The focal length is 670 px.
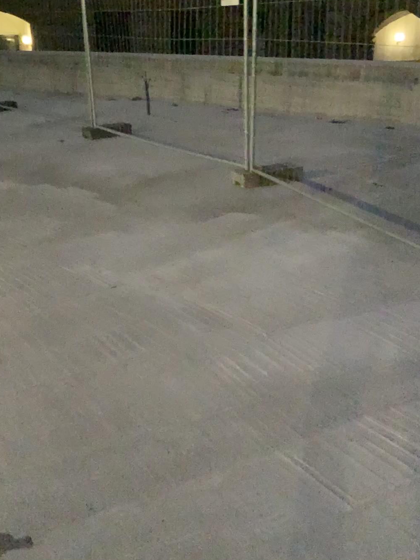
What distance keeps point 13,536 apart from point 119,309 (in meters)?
1.73

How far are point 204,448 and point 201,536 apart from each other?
451mm

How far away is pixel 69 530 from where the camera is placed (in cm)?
210

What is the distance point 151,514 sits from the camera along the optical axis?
2174 mm

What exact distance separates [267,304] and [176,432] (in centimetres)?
134

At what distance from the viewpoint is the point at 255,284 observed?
4037mm

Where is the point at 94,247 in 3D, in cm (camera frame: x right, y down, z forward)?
(-81, -23, 469)

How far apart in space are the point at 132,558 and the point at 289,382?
1.19 meters

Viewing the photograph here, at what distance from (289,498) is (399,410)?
0.73 meters

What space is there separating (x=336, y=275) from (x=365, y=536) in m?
2.26

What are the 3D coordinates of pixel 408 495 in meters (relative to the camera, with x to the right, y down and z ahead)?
(0.66, 0.71, 2.27)

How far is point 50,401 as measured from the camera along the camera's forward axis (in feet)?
9.22

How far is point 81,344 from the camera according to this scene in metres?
3.31

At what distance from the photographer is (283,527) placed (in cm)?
212

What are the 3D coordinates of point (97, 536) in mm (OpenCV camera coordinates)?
(-342, 781, 2081)

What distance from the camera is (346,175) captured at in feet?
16.0

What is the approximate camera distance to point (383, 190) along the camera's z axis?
461cm

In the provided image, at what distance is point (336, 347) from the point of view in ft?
10.7
